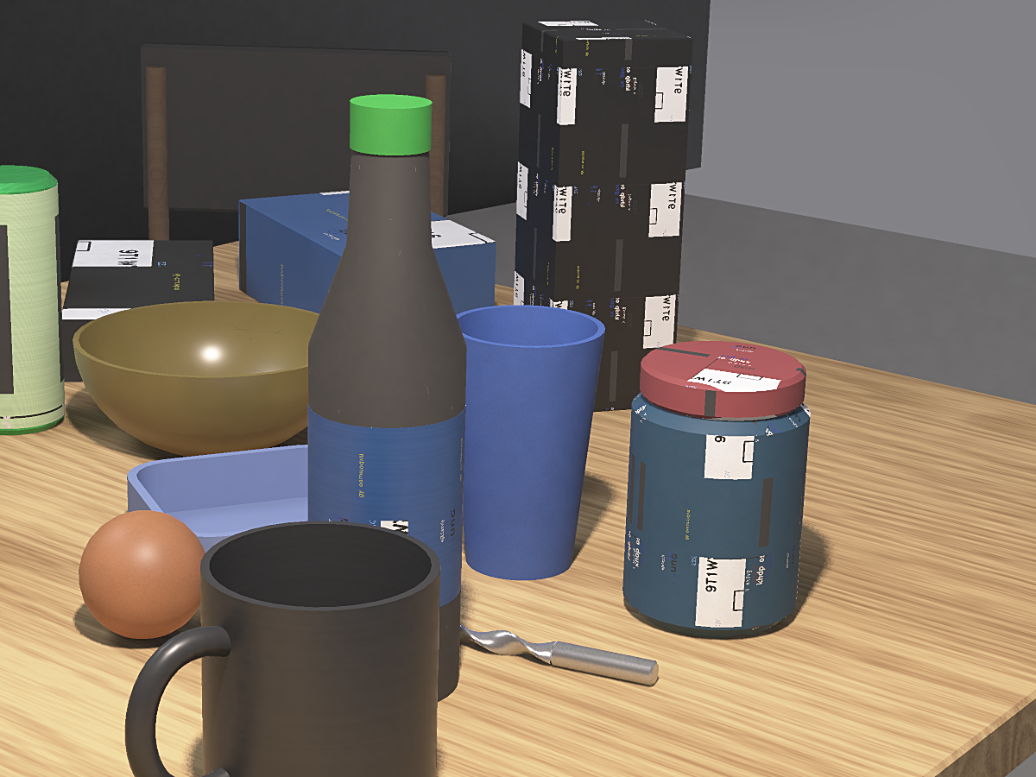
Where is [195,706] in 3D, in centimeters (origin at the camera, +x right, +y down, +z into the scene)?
(-12.4, 12.2, 83.1)

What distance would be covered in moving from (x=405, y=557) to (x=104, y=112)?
4336mm

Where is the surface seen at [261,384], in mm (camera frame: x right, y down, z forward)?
(-126, -2, 1060)

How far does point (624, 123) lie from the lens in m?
1.15

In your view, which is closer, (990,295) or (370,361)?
(370,361)

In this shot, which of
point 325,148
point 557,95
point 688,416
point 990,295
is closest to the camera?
point 688,416

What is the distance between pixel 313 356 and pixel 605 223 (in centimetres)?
38.8

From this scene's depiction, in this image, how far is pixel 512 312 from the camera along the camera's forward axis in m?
0.98

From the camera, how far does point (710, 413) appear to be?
87.7 cm

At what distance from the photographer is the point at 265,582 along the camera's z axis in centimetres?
76.6

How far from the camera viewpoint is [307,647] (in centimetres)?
69.7

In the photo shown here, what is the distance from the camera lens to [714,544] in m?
0.89

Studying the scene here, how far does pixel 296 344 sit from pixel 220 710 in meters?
0.47

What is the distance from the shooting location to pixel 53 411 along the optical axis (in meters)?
1.14

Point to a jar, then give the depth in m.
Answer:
(716,488), 0.883 m

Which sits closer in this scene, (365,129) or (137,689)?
(137,689)

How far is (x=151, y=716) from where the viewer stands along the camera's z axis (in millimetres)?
693

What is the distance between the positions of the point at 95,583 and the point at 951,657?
0.35 metres
